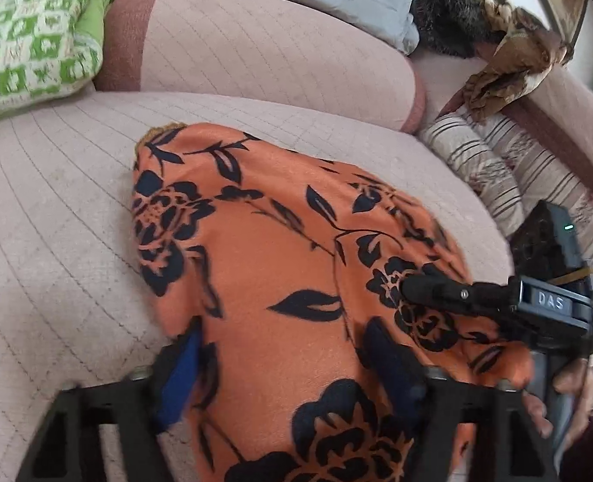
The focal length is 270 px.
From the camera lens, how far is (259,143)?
157 mm

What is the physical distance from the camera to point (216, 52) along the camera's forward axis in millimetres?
350

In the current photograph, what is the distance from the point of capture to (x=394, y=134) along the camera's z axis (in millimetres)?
580

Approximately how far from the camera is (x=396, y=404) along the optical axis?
0.234 ft

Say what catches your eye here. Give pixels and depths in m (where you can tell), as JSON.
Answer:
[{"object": "orange cloth", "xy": [286, 256], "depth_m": 0.114}, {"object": "pink quilted sofa seat", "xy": [49, 235]}, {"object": "pink bolster", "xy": [265, 53], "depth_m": 0.385}, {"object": "green checked pillow", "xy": [14, 53]}]

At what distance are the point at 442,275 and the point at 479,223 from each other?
372 mm

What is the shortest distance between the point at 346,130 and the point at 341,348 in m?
0.433

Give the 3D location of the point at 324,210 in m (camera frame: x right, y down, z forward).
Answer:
(0.017, -0.019, 0.163)

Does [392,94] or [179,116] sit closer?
[179,116]

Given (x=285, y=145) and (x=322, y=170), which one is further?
(x=285, y=145)

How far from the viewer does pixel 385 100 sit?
0.551 metres

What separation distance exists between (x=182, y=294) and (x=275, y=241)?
49 millimetres

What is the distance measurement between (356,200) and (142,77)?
0.406m

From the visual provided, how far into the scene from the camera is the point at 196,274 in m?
0.104

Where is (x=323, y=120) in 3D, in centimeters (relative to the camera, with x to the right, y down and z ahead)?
(4.9, -21.6, 44.0)

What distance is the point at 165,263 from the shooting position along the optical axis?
0.393ft

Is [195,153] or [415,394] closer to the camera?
[415,394]

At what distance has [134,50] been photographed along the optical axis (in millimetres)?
283
